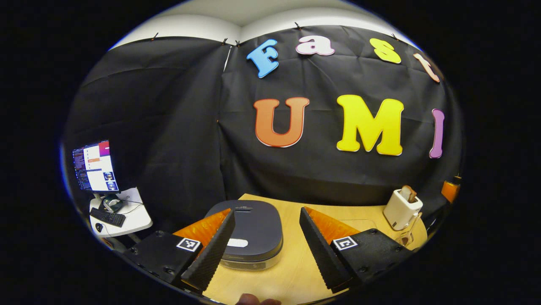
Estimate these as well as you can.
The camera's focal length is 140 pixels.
Ranking the dark grey rice cooker at (254, 228) and the surface at (200, 210) by depth, the farther comes out as the surface at (200, 210).
The surface at (157, 145) is at a depth of 57 centimeters.
Comparing the surface at (275, 60) with the surface at (333, 62), the nearer to the camera is the surface at (333, 62).
From the look of it, the surface at (311, 59) is 50 centimeters from the camera.
From the viewpoint of this photo, the surface at (335, 87) is 48 centimeters away.
The surface at (346, 193) is at a depth of 56 centimeters.
The straight-line distance between the surface at (311, 59) and the dark grey rice cooker at (254, 228) is 83 centimeters.
